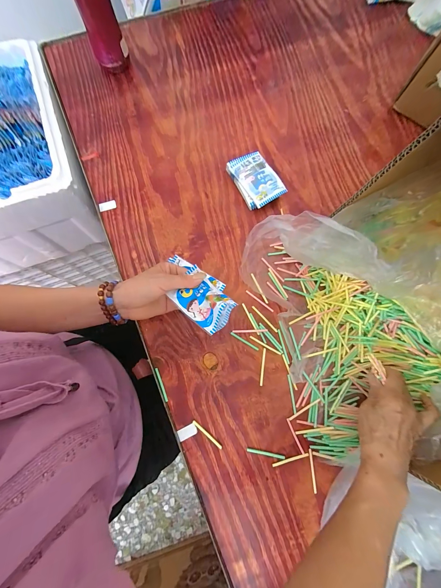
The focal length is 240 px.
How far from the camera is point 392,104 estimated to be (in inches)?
20.25

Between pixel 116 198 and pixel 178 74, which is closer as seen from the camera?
pixel 116 198

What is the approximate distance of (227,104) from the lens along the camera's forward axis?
50.9 centimetres

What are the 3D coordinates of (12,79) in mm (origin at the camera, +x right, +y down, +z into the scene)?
(-472, -485, 532)

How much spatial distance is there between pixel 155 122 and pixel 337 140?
15.52 inches

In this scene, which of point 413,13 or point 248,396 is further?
point 413,13

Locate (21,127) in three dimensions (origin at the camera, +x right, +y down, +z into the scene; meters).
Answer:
(-0.477, -0.400, 0.564)

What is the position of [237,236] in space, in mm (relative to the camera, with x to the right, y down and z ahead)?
(34, -111, 456)

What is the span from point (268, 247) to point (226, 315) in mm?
197

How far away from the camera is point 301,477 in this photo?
1.233ft

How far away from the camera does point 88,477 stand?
211 millimetres

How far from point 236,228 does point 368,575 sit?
46.8 cm

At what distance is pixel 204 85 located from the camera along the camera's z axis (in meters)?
0.512

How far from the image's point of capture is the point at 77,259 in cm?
78.1

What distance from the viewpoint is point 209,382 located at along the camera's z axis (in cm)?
40.1

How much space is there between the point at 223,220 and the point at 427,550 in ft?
1.880

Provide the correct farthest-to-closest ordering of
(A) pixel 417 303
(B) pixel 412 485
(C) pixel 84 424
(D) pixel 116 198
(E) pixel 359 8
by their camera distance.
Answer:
1. (E) pixel 359 8
2. (D) pixel 116 198
3. (A) pixel 417 303
4. (B) pixel 412 485
5. (C) pixel 84 424

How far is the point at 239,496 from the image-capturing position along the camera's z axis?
0.368 m

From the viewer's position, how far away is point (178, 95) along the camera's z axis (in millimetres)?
512

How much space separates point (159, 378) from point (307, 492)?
0.297 meters

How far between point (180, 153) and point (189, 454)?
0.561m

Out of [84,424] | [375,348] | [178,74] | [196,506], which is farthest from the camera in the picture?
[196,506]

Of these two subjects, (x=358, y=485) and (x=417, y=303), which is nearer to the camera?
(x=358, y=485)
